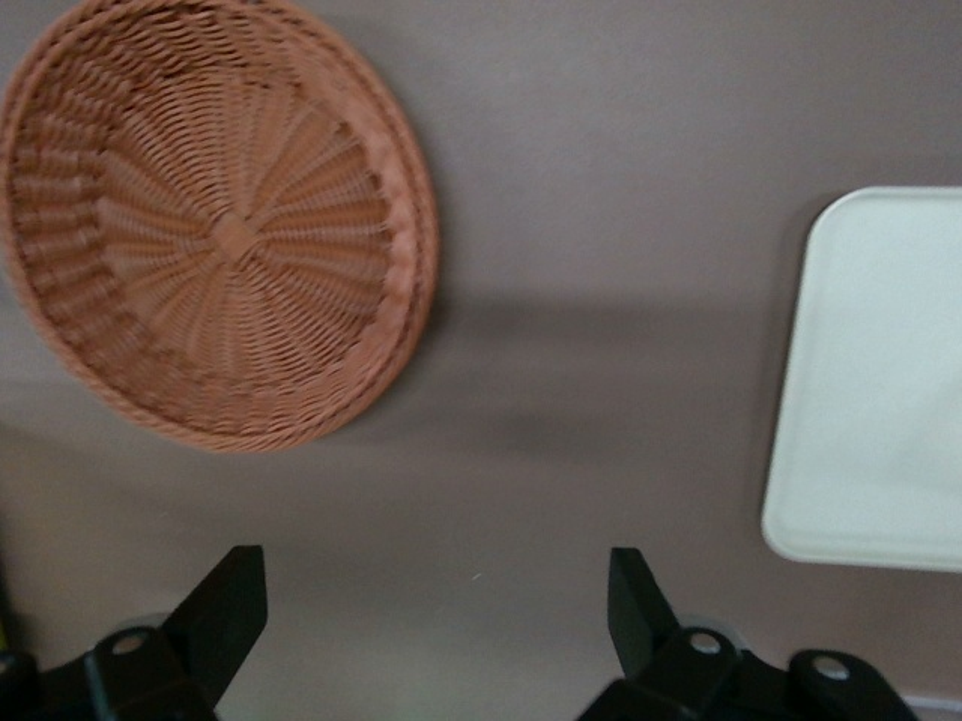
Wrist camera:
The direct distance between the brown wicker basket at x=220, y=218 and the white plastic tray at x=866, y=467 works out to 49.4 cm.
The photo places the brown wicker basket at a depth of 40.7 cm.
